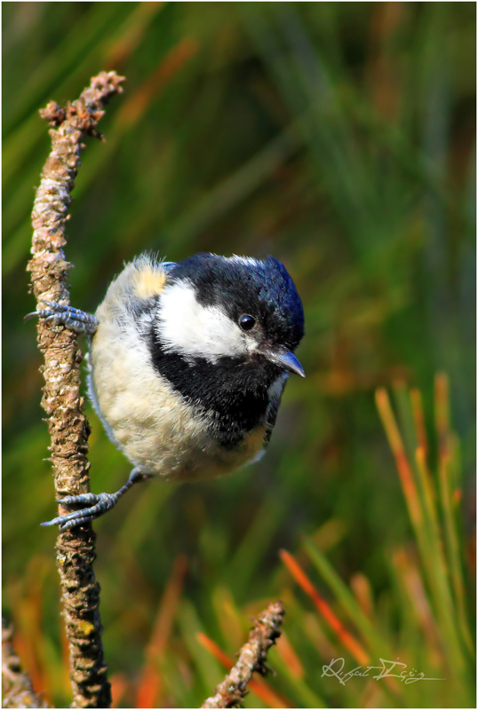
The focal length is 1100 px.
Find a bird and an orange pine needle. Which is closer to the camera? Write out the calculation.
Bird: at (185, 365), depth ≈ 23.4 cm
Orange pine needle: at (398, 455), depth ≈ 21.3 cm
Compare the depths: 21.3 < 23.4
Answer: orange pine needle
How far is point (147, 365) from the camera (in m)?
0.234
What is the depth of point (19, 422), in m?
0.276
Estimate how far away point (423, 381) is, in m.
0.295
